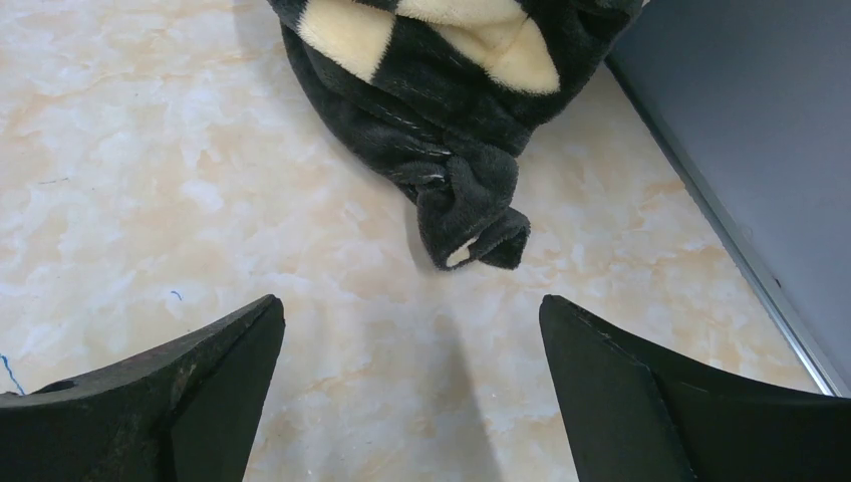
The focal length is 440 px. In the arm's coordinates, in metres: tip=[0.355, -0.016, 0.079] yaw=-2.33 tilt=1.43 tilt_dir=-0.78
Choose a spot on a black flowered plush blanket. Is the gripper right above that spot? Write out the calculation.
Black flowered plush blanket: pixel (436, 77)
Spot straight below the gripper: (398, 360)
Offset right in the image: about 0.008 m
Offset up in the image: about 0.105 m
Image right, in the arm's axes = (cos(yaw), sin(yaw)) = (cos(-2.33), sin(-2.33)) = (-0.688, -0.725)
Image up, in the arm's axes = (-sin(yaw), cos(yaw)) = (0.725, -0.688)
Move = offset right * image right + offset up * image up = 0.008 * (-0.688, -0.725) + 0.105 * (0.725, -0.688) = (0.071, -0.078) m
New position = tip + move = (0.355, -0.016) + (0.071, -0.078) = (0.426, -0.094) m
Length of the move = sqrt(0.071^2 + (-0.078)^2) = 0.105 m
Lined up (within 0.02 m)? 0.105 >= 0.02, so no
